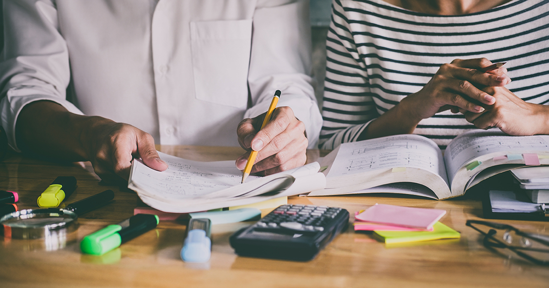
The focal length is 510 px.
- check: width of the green highlighter seen at (117, 233) < 52 mm?
- Yes.
- distance from camera to the green highlighter seen at (117, 233)?
- 571 mm.
- What is the Euclidean distance between the black calculator seen at (291, 232) and the green highlighter seen at (117, 233)?
- 195 mm.
